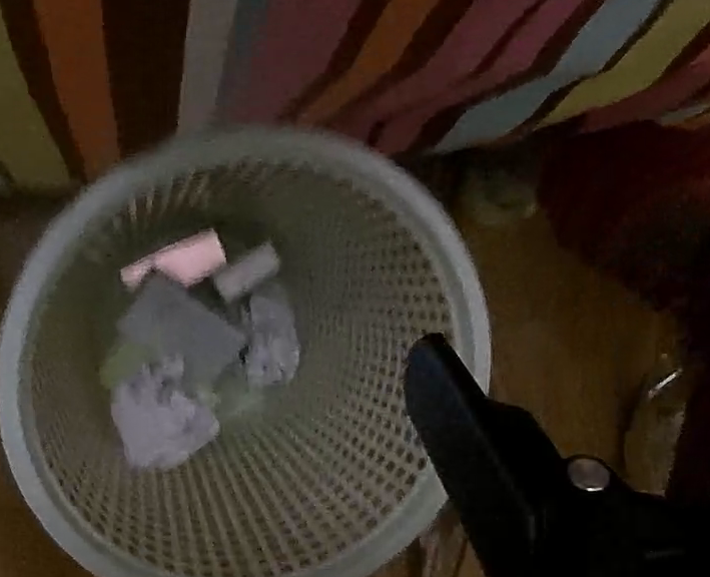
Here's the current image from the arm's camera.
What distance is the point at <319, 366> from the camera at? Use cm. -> 47.5 centimetres
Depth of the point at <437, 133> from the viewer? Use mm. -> 328 millimetres
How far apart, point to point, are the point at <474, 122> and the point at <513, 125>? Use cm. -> 3.0 centimetres
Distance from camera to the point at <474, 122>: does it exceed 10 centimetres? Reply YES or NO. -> YES
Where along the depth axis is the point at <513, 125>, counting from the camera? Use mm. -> 325 millimetres
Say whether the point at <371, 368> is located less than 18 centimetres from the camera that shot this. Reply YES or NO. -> NO
